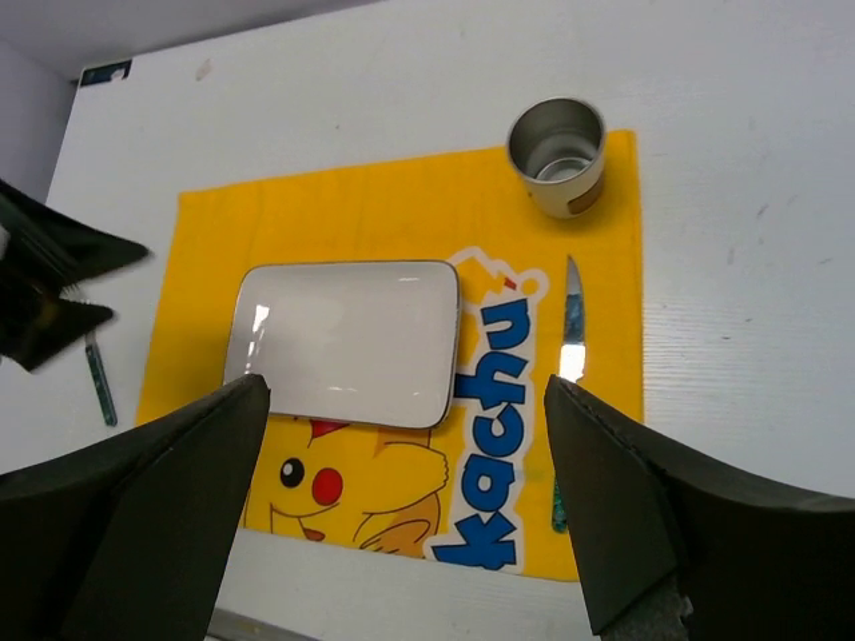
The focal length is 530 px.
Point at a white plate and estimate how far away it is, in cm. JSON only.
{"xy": [352, 341], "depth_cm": 50.7}
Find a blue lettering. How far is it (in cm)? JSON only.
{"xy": [485, 550], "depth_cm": 43.7}
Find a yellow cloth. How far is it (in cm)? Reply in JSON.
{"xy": [456, 207], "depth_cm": 52.1}
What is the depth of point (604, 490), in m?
0.102
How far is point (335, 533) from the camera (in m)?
0.490
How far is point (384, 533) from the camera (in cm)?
47.3
